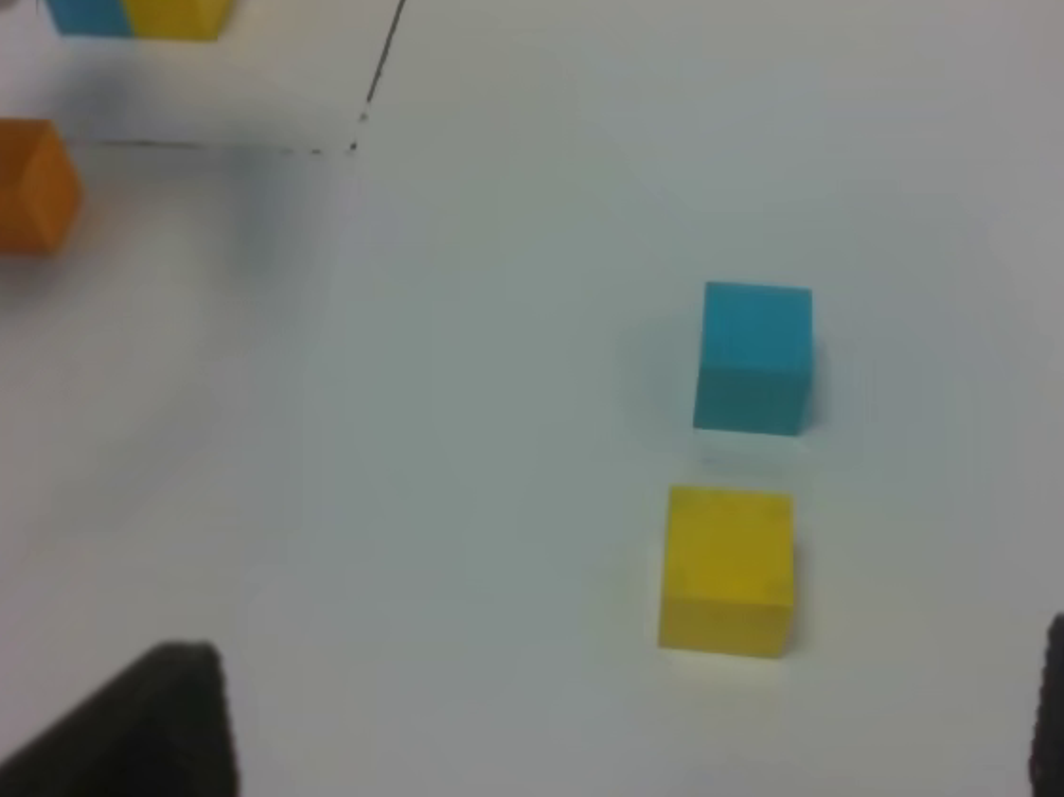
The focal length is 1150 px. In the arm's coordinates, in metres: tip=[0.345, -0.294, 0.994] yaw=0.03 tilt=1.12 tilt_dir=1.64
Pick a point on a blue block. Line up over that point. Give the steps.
Blue block: at (756, 356)
Where the gripper would land: below the image
Gap right in the image: about 0.055 m
Gap up in the image: about 0.229 m
Image right, in the arm's axes = (cos(yaw), sin(yaw)) = (cos(0.03), sin(0.03)) = (1.000, 0.030)
Image up, in the arm's axes = (-sin(yaw), cos(yaw)) = (-0.030, 1.000)
Move = gap right * image right + gap up * image up = 0.055 * (1.000, 0.030) + 0.229 * (-0.030, 1.000) = (0.048, 0.231) m
New position = tip + move = (0.345, -0.294) + (0.048, 0.231) = (0.393, -0.063) m
Length of the move = sqrt(0.048^2 + 0.231^2) = 0.236 m
Lined up before the move (within 0.02 m)? 0.236 >= 0.02, so no
